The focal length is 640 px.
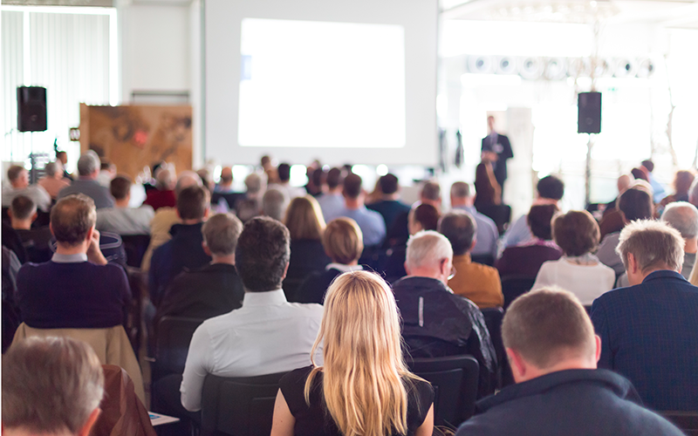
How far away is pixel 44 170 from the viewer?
1017 cm

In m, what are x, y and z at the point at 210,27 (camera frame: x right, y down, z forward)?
(-1.88, -2.60, 8.73)

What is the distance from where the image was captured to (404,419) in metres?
1.53

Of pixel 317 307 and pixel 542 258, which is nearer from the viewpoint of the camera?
pixel 317 307

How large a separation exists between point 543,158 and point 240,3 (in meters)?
6.75

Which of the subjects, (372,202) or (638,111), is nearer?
(372,202)

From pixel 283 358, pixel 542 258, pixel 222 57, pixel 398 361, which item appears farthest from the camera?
pixel 222 57

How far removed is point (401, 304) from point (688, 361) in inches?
38.8

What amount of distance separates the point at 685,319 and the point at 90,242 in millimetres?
2388

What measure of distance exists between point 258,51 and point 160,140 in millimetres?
2466

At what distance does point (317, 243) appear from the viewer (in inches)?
152

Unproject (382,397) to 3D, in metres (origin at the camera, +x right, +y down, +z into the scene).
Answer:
(0.08, 0.42, 1.50)

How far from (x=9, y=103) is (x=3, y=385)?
536 inches

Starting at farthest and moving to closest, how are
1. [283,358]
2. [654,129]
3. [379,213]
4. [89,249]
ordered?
[654,129] > [379,213] > [89,249] > [283,358]

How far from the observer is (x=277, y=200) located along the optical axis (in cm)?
473

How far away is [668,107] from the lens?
41.6 ft

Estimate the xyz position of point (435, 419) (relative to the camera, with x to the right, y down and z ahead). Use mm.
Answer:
(299, 696, 2207)

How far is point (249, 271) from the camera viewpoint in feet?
7.30

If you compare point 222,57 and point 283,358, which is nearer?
point 283,358

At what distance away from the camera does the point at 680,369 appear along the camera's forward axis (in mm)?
2012

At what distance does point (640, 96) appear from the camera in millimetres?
13625

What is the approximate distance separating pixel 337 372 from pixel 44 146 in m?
13.2

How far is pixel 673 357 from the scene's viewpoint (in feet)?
6.64
